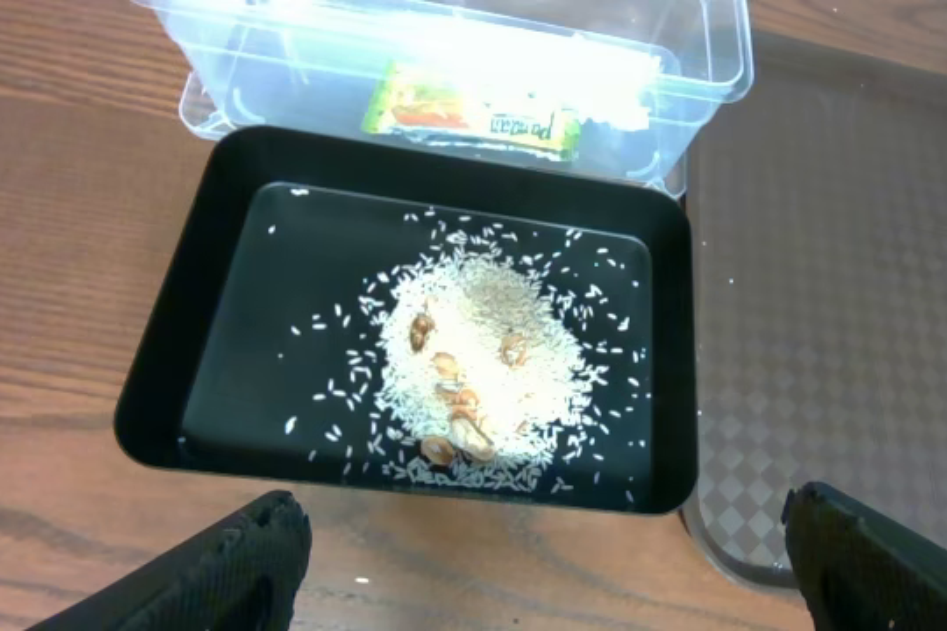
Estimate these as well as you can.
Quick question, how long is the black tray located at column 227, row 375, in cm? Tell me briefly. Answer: around 27.2 cm
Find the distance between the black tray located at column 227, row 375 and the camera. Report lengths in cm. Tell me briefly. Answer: Estimated at 29.7 cm.
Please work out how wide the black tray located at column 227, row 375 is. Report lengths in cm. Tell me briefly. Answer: Around 18.7 cm across.
